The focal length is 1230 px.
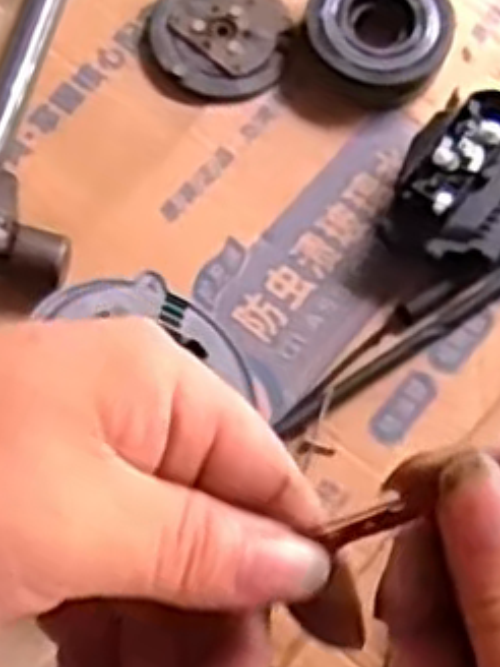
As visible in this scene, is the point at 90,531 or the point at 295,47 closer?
the point at 90,531

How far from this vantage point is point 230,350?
78.5cm

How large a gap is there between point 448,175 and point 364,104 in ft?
0.363

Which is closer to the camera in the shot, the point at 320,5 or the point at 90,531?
the point at 90,531

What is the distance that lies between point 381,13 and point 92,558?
72.3 cm

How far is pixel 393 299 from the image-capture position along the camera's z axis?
2.756 ft

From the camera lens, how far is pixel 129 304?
0.770 meters

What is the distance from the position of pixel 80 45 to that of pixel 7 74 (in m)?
0.060

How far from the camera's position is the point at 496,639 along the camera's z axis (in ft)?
0.810

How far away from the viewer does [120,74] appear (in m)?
0.893

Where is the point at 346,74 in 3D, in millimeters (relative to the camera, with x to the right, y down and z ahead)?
(69, -185, 890)

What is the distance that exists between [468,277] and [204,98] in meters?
0.228

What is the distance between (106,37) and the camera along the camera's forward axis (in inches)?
35.77

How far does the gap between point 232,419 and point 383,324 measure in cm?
58.6

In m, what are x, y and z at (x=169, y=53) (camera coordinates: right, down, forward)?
(-0.058, -0.200, 0.892)

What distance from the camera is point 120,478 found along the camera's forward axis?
0.797 feet

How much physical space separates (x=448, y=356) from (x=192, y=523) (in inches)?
23.44

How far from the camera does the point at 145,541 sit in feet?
0.798

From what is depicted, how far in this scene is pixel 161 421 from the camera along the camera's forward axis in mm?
254

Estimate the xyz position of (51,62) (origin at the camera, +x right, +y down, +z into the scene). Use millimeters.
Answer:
(-142, -194, 886)
